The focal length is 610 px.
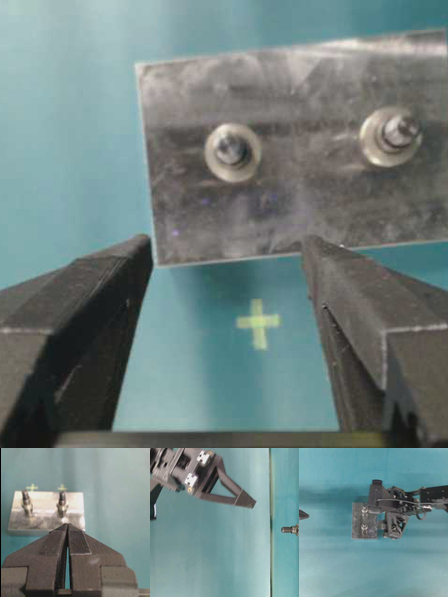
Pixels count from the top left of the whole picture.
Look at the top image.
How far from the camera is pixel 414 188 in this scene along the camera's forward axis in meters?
0.29

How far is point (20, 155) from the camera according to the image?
1.069ft

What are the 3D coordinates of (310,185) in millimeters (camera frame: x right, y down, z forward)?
(42, -19, 293)

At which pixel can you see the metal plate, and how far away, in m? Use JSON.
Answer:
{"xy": [300, 144], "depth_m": 0.293}

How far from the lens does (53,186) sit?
325 mm

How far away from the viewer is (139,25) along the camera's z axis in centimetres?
31.9

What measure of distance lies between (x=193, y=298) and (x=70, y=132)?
10.9 centimetres

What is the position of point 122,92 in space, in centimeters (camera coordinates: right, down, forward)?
(-5.3, -6.9, 32.1)

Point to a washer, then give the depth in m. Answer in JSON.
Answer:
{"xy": [385, 138], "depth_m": 0.254}

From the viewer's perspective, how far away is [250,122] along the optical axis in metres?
0.29

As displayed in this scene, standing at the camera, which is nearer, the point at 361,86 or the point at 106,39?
the point at 361,86

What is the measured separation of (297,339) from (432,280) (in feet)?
0.25

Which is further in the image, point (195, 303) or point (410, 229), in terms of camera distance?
point (195, 303)

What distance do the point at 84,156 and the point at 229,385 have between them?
144 mm

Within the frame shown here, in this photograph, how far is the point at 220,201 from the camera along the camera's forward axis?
0.973 feet

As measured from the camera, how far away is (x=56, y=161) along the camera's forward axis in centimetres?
32.5

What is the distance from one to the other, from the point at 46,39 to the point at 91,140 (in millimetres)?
58

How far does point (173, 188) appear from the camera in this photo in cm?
29.9
